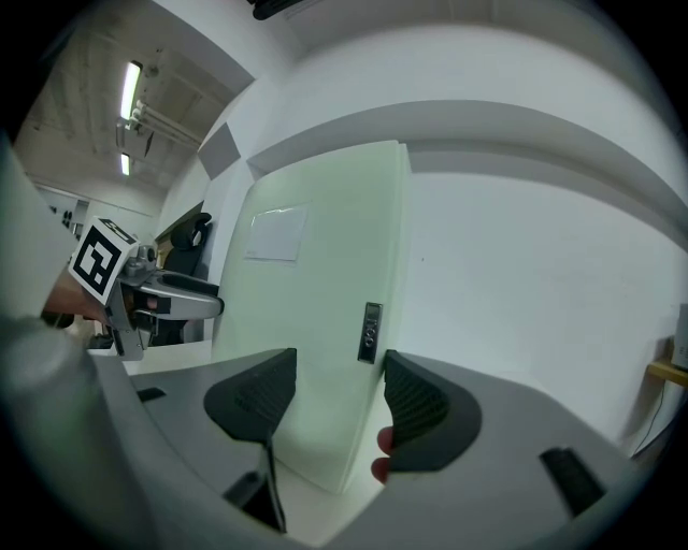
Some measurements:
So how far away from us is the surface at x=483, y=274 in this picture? 34.7 centimetres
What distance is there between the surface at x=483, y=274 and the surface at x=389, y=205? 41.2 centimetres
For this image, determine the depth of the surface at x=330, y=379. 9.3 centimetres
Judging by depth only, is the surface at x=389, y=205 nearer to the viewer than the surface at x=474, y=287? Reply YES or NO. YES
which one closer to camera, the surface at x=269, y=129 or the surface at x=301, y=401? the surface at x=301, y=401
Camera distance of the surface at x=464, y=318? 35.5 centimetres
